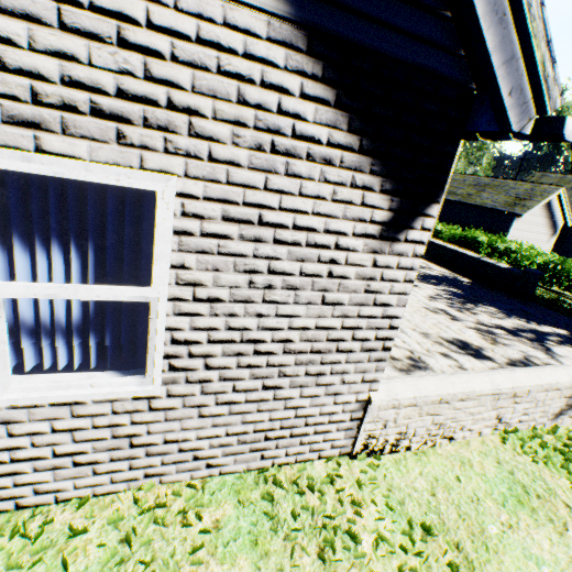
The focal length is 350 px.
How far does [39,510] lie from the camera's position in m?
2.66

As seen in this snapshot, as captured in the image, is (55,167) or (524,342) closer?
(55,167)

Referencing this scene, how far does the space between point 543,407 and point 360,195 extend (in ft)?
14.3

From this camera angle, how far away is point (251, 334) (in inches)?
108

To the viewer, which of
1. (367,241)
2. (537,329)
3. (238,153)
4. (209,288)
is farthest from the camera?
(537,329)

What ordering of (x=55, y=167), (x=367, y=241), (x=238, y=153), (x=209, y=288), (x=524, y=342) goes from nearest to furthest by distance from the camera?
1. (x=55, y=167)
2. (x=238, y=153)
3. (x=209, y=288)
4. (x=367, y=241)
5. (x=524, y=342)

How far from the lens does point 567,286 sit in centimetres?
1862

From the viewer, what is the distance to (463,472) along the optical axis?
3.87 metres

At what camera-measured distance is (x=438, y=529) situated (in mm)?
3115

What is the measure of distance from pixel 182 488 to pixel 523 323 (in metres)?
9.58

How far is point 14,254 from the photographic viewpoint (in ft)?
7.38

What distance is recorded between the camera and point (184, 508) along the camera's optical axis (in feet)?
8.96

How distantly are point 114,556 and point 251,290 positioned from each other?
205 cm

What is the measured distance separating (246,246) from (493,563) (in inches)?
133

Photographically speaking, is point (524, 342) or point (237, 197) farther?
point (524, 342)

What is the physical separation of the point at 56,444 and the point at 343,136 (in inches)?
117

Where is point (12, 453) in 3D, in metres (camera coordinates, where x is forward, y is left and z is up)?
(2.41, 1.91, -1.17)

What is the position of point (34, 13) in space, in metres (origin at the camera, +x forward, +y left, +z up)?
(1.67, 1.18, 1.27)

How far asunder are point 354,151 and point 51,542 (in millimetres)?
3485

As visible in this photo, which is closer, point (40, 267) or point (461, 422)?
point (40, 267)

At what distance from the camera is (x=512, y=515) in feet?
11.2

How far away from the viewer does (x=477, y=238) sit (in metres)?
24.1

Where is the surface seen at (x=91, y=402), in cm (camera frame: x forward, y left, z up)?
(248, 139, -83)
